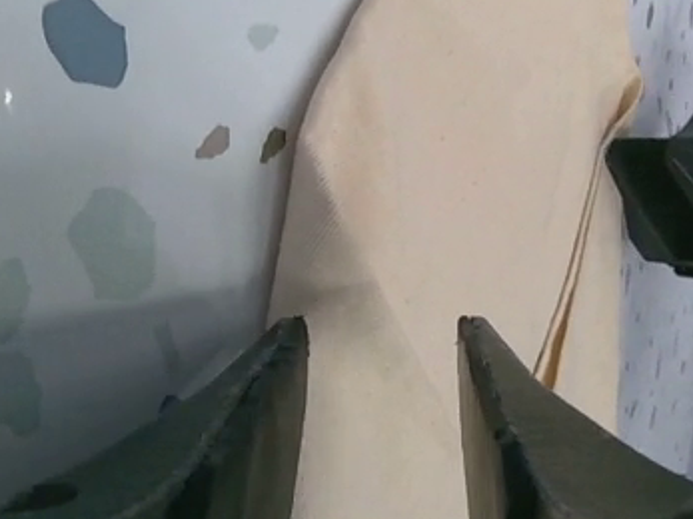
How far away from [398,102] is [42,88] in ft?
0.30

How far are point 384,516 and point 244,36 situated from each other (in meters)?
0.14

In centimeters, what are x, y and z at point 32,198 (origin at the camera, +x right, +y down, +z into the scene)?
(-4.2, -0.8, 10.9)

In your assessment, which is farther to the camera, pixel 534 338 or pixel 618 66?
pixel 618 66

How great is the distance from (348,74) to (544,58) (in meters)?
0.13

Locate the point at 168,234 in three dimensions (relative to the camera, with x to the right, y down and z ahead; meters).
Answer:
(-0.029, -0.004, 0.131)

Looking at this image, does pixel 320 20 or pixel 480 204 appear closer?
pixel 320 20

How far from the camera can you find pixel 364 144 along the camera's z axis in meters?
0.17

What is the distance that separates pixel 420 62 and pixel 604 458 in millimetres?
125

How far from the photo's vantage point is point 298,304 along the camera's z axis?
0.534ft

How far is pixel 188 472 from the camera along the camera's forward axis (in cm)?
8.2

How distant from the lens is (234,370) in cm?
11.5

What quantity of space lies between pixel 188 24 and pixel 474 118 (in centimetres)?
11.0

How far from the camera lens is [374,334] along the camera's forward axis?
19.1cm

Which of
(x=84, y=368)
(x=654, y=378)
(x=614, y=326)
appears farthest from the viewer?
(x=654, y=378)

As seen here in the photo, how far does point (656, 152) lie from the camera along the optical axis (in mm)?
350

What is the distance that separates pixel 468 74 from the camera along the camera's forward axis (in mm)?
208

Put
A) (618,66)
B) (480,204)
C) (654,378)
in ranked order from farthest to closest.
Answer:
1. (654,378)
2. (618,66)
3. (480,204)

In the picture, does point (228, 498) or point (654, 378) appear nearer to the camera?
point (228, 498)

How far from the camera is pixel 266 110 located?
0.15 m

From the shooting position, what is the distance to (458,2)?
0.20m

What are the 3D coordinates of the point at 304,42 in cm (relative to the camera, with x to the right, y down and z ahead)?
(-0.8, -4.2, 15.1)

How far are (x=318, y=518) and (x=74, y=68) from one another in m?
0.12
